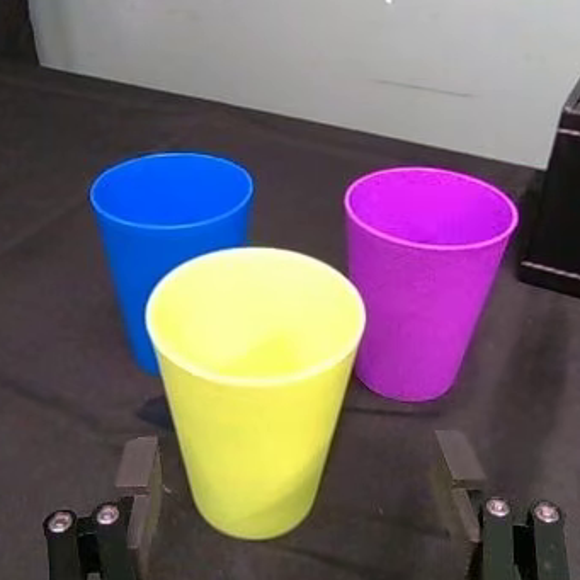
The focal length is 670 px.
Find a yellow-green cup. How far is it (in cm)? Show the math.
Pixel: (255, 329)
Edges: (237, 249), (308, 512)
Apparent size = sqrt((308 - 237)^2 + (512 - 249)^2) = 272 px
Real size: about 9.1 cm
Distance = focal length * real size / apparent size = 670 * 9.1 / 272 = 22.4 cm
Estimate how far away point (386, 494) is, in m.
0.238
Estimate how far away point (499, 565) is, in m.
0.142
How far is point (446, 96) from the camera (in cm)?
73.1
